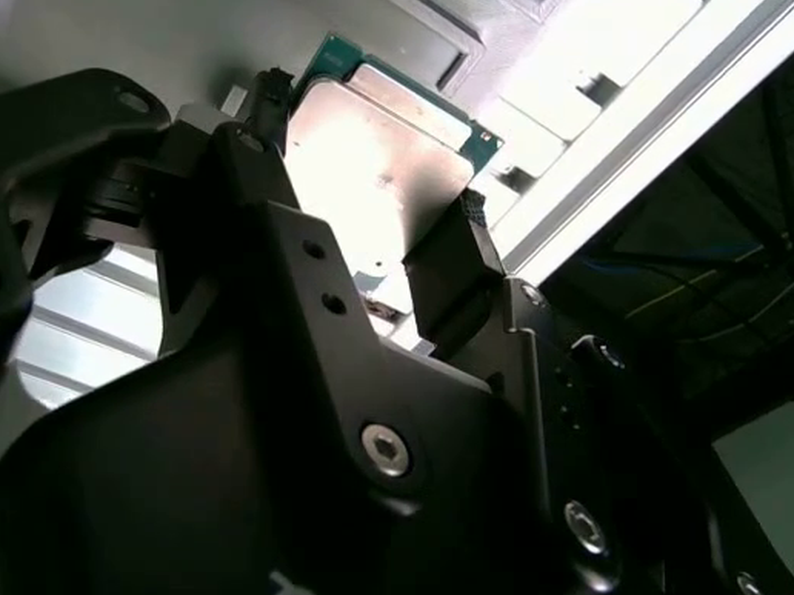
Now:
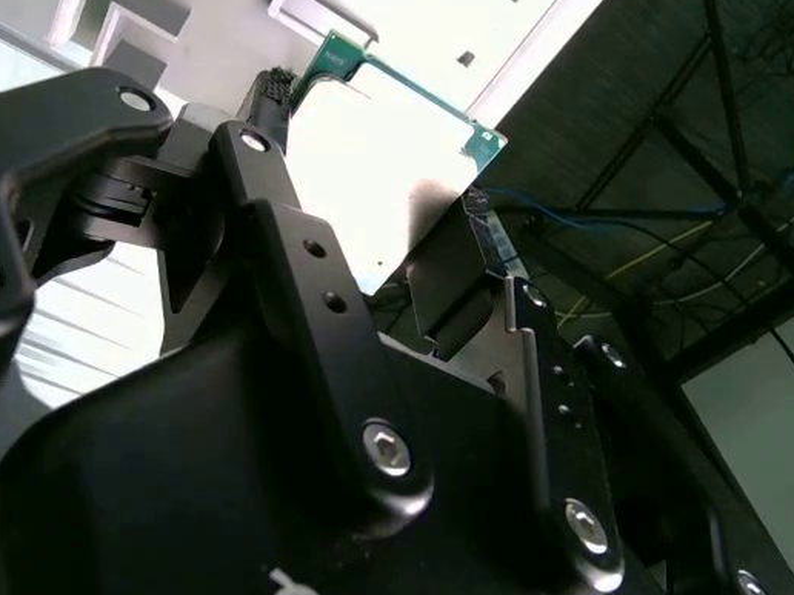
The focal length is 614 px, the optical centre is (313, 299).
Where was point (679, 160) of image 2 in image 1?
[709, 196]
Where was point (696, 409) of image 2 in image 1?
[727, 470]
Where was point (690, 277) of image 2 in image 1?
[715, 317]
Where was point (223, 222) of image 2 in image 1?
on the gripper
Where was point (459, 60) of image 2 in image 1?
[516, 184]
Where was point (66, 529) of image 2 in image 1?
on the gripper
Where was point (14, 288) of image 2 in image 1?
on the gripper
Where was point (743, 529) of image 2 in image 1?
on the gripper
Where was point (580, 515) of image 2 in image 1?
on the gripper
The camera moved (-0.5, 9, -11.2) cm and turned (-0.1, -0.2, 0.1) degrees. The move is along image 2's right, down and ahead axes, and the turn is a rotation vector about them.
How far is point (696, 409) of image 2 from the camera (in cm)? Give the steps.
Match in image 1: (727, 470)
Lens distortion: small
With the camera's turn undone = (727, 470) rotated by (0.1, 0.2, -0.1) degrees = (730, 469)
Shift in y = 469 − 409 = 60 px
Pixels from centre = 469 − 299 = 170 px
Depth = (focal length × move down − pixels from centre × move ahead) / shift = (614 × 9 − 170 × (-11.2)) / 60 = (5526 − (-1904)) / 60 = 7430 / 60 = 123.8 cm
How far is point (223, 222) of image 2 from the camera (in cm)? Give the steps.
Match in image 1: it moves with the camera, so can't triangulate
Estimated depth ≈ 10.0 cm
